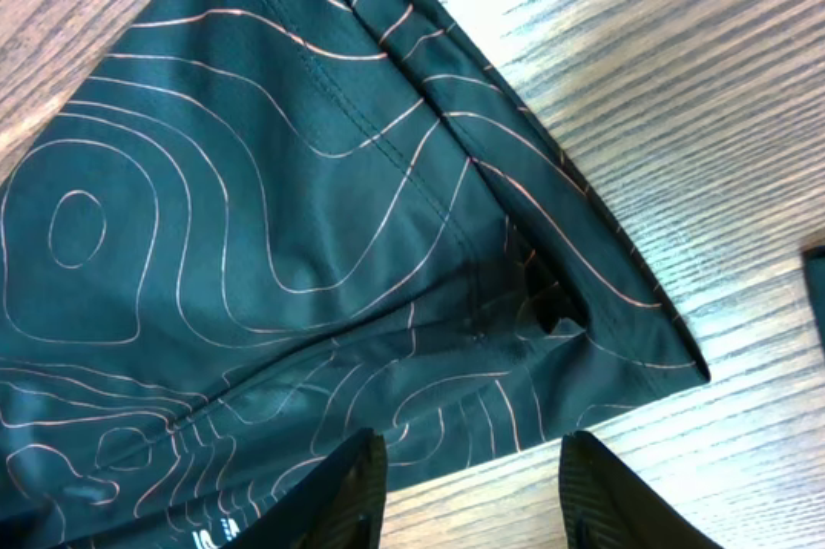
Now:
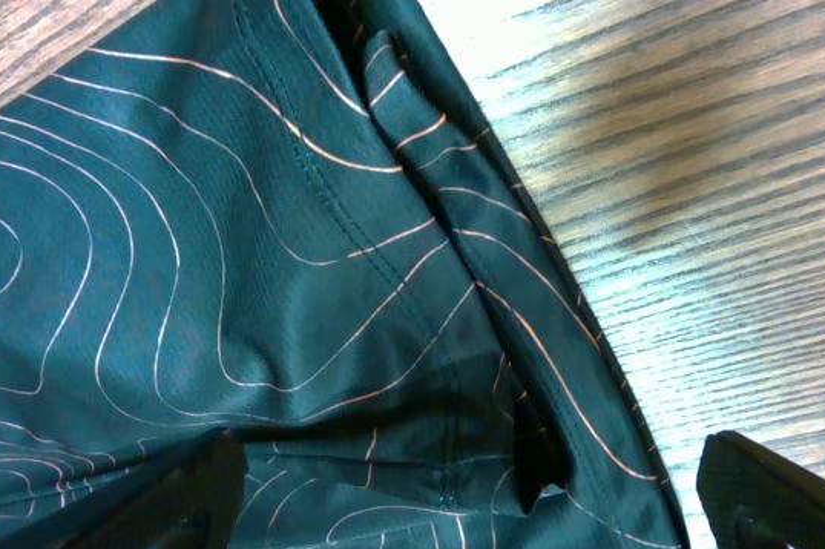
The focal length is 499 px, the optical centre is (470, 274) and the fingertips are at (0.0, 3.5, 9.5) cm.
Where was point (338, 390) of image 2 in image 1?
[378, 283]
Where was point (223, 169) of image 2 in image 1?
[248, 101]
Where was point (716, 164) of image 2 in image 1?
[669, 37]
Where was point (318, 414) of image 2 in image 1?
[365, 309]
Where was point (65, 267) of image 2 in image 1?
[139, 221]
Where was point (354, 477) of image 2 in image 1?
[403, 349]
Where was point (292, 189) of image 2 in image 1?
[305, 92]
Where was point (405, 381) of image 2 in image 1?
[430, 260]
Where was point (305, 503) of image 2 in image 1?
[371, 400]
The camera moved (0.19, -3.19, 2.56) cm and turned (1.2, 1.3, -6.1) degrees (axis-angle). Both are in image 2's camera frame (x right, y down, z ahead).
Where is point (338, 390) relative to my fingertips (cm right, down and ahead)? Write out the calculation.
Match in image 1: (378, 283)
Lens distortion: small
Without the rotation = (378, 283) rotated by (-1.2, -1.3, 6.1) degrees = (365, 283)
Disparity in y = 283 − 390 = -107 px
Pixels from centre = 283 − 274 = 9 px
Depth = (focal length × move down − pixels from centre × move ahead) ÷ disparity = (499 × (-3.19) − 9 × 2.56) ÷ (-107) = (-1591.81 − 23.04) ÷ (-107) = -1614.85 ÷ (-107) = 15.1 cm
Right of the camera = (x − centre x) × depth ÷ focal length = (338 − 470) × 15.1 ÷ 499 = -4.0 cm
Down from the camera = (y − centre y) × depth ÷ focal length = (390 − 274) × 15.1 ÷ 499 = 3.5 cm
From the fingertips = (right, down, depth) − fingertips = (-4.0, 3.5, 15.1) − (0.0, 3.5, 9.5) = (-4.0, 0.0, 5.6) cm
Is that point where the fingertips would close? no
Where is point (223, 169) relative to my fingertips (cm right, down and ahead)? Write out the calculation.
Match in image 1: (248, 101)
Lens distortion: small
Without the rotation = (248, 101) rotated by (-1.2, -1.3, 6.1) degrees = (255, 88)
Disparity in y = 88 − 169 = -81 px
Pixels from centre = 88 − 274 = -186 px
Depth = (focal length × move down − pixels from centre × move ahead) ÷ disparity = (499 × (-3.19) − (-186) × 2.56) ÷ (-81) = (-1591.81 − (-476.16)) ÷ (-81) = -1115.65 ÷ (-81) = 13.8 cm
Right of the camera = (x − centre x) × depth ÷ focal length = (223 − 470) × 13.8 ÷ 499 = -6.8 cm
Down from the camera = (y − centre y) × depth ÷ focal length = (169 − 274) × 13.8 ÷ 499 = -2.9 cm
From the fingertips = (right, down, depth) − fingertips = (-6.8, -2.9, 13.8) − (0.0, 3.5, 9.5) = (-6.8, -6.4, 4.3) cm
Is that point where the fingertips would close? no
